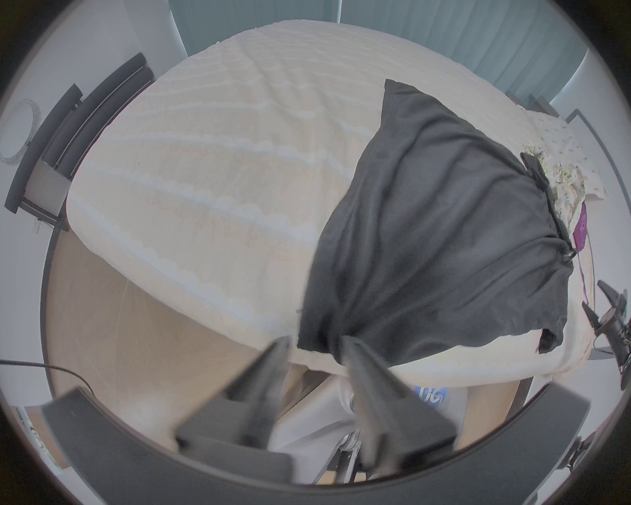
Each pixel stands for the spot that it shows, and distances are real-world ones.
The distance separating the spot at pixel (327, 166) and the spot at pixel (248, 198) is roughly 84 mm.
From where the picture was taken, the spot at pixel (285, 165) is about 160 mm away.
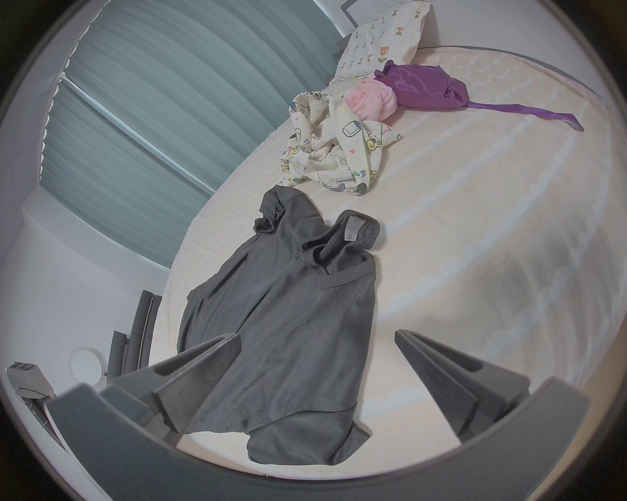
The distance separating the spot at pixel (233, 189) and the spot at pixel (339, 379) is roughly 888 mm.
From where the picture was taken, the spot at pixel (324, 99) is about 231 mm away.
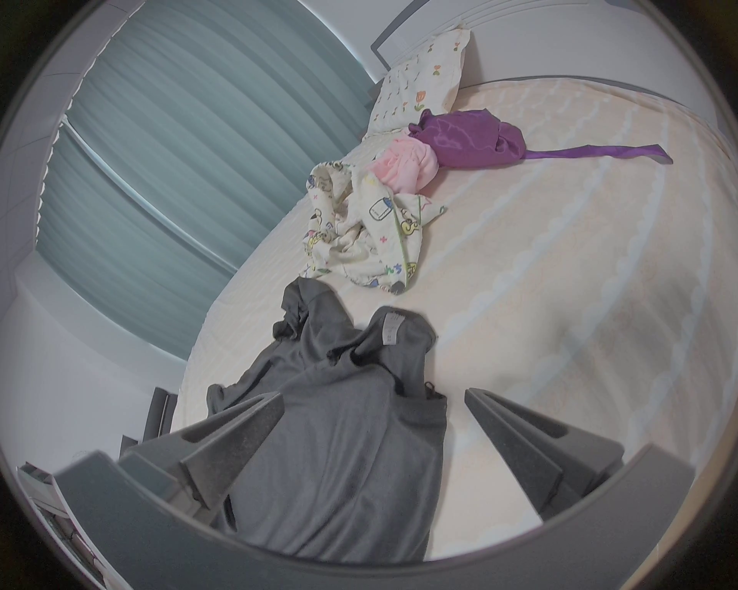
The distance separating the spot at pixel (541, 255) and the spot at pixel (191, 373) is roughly 1256 mm.
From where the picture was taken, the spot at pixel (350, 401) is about 179 mm away.
